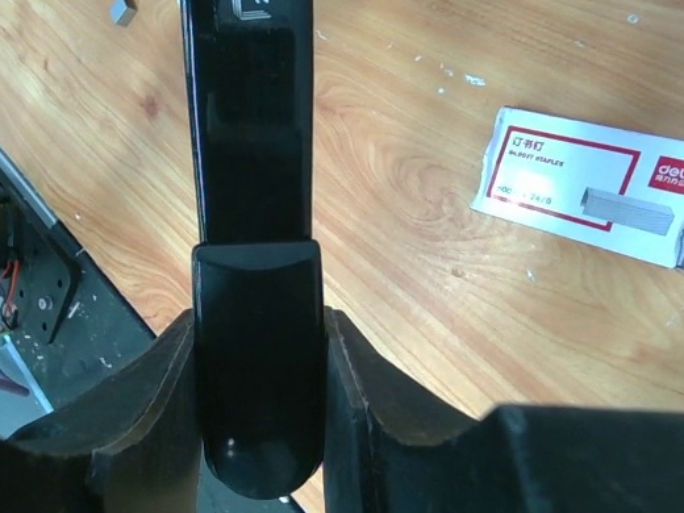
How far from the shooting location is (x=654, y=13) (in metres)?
0.200

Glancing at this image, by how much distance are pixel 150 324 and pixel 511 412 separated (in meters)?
0.328

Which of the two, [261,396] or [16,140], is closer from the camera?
[261,396]

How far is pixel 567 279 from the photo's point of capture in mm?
216

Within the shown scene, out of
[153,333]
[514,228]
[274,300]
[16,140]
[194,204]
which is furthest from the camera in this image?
[16,140]

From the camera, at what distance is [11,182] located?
42.2 cm

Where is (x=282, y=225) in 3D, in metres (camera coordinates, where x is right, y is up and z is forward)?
(-0.013, 0.007, 0.120)

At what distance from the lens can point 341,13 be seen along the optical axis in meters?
0.261

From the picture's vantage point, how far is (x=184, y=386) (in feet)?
0.355

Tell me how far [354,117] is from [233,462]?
0.176 metres

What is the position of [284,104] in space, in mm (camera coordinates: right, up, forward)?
(-12, 31, 114)

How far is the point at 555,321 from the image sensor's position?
0.219 meters

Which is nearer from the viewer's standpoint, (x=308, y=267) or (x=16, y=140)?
(x=308, y=267)

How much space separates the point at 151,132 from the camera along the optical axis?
0.334 m

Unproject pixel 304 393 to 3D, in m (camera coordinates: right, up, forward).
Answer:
(-0.009, -0.030, 0.124)

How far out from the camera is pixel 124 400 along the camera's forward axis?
0.270 feet

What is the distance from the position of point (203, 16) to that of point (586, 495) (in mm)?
105

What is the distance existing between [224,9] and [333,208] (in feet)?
0.527

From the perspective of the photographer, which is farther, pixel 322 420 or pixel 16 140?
pixel 16 140

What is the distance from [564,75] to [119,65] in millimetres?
267

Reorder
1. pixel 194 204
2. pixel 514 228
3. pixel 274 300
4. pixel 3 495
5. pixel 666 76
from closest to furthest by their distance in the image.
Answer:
pixel 3 495, pixel 274 300, pixel 666 76, pixel 514 228, pixel 194 204

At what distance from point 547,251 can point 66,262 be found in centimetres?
31.1

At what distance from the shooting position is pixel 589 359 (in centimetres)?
21.4
